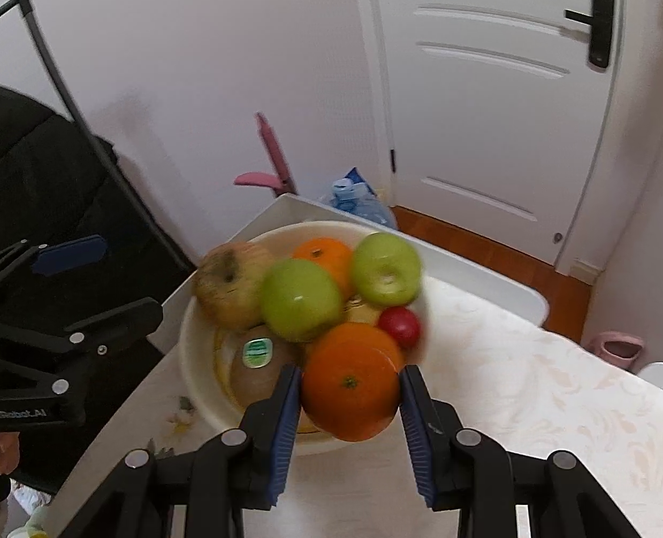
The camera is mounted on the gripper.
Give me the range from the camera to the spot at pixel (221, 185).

approximately 0.832 metres

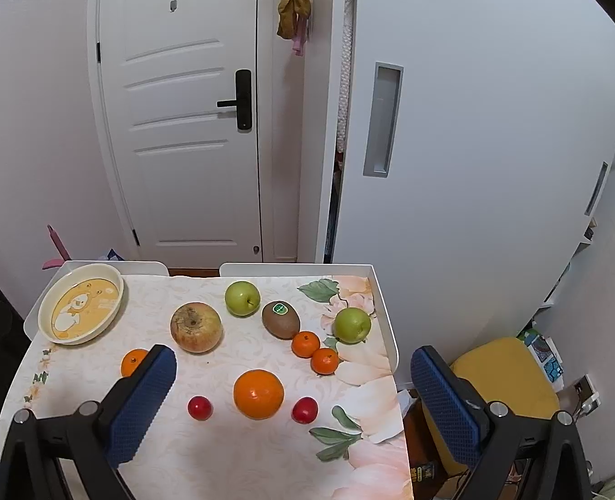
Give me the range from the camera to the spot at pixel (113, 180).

approximately 1.131 metres

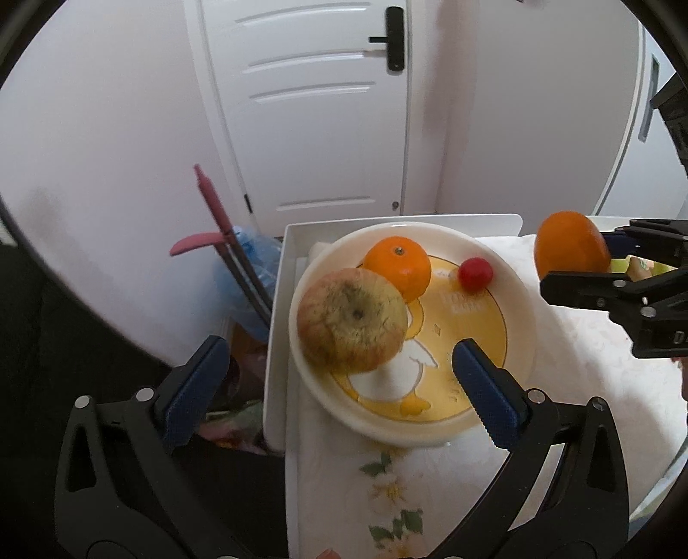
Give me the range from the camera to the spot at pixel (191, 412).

approximately 0.069 metres

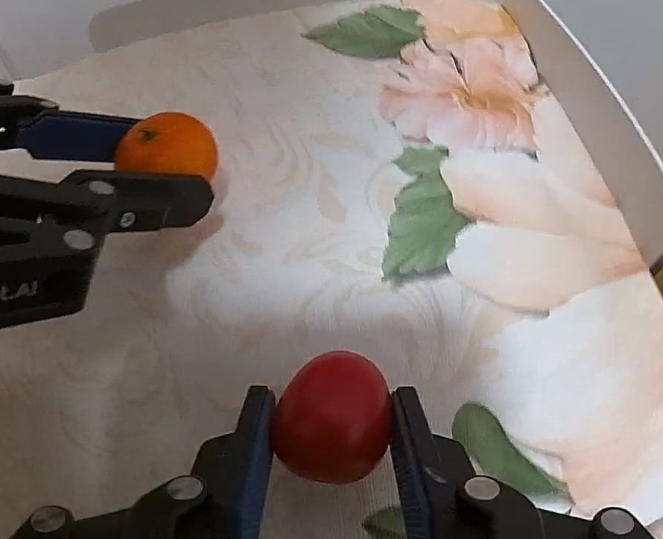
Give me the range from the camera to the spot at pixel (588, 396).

approximately 0.125 metres

